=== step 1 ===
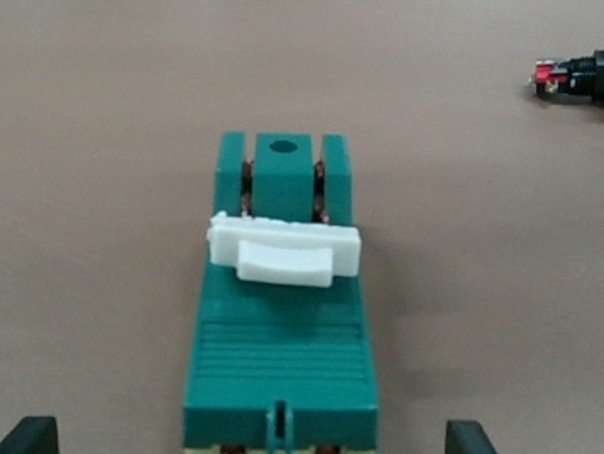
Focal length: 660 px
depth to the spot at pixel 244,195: 19.8 cm.
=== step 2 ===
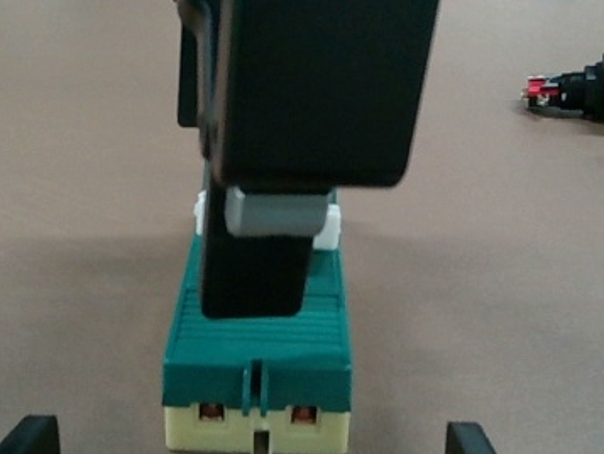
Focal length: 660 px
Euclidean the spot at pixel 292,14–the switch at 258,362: 8.0 cm.
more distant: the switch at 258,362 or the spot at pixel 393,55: The switch at 258,362.
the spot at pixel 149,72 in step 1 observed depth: 38.8 cm.
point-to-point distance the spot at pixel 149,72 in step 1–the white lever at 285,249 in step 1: 26.2 cm.
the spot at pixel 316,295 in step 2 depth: 16.7 cm.
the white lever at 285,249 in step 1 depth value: 16.2 cm.
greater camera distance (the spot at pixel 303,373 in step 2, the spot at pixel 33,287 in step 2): The spot at pixel 33,287 in step 2.
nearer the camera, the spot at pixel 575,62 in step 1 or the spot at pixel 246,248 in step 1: The spot at pixel 246,248 in step 1.
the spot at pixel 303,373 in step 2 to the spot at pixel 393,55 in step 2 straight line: 7.5 cm.
